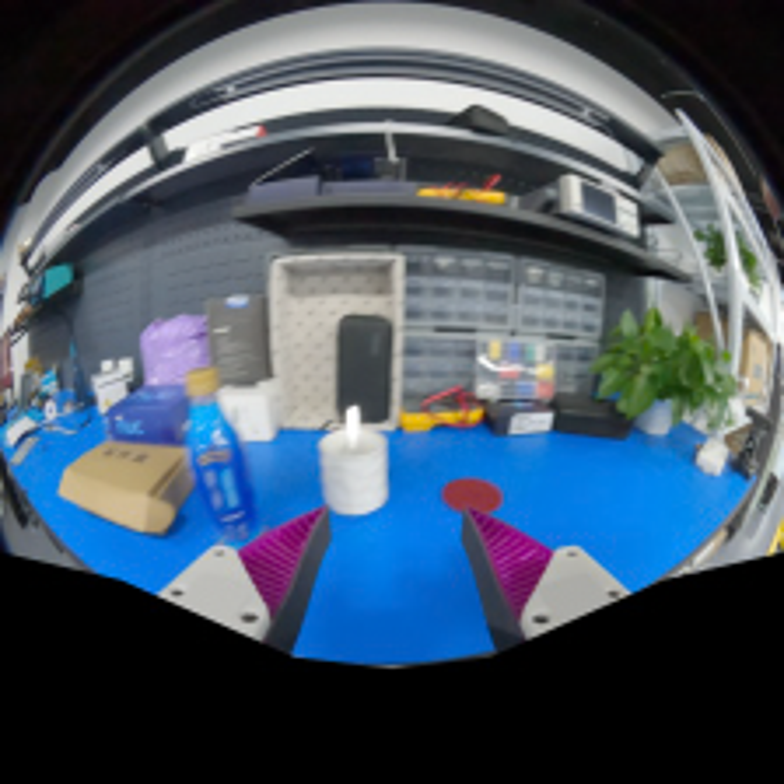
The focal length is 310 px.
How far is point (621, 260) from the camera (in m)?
0.616
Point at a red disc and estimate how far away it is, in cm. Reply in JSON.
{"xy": [474, 498], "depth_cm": 41.0}
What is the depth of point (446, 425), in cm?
64.7
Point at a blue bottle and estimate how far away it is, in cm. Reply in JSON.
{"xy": [218, 463], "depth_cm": 25.3}
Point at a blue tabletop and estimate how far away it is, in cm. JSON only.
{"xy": [631, 526], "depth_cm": 29.5}
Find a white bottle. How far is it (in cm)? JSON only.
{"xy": [351, 467], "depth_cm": 35.6}
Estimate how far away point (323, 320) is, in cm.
63.0
